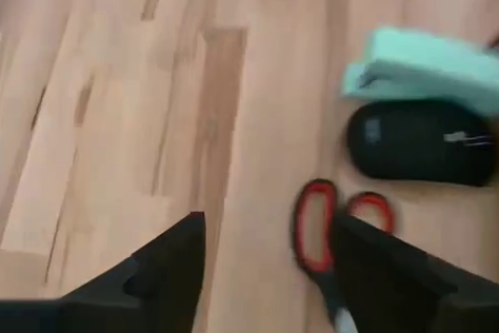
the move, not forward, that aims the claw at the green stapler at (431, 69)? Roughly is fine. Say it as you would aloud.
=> Right: one hundred twenty millimetres and up: thirty-eight millimetres
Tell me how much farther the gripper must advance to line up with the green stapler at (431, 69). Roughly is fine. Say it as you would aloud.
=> One hundred forty-five millimetres
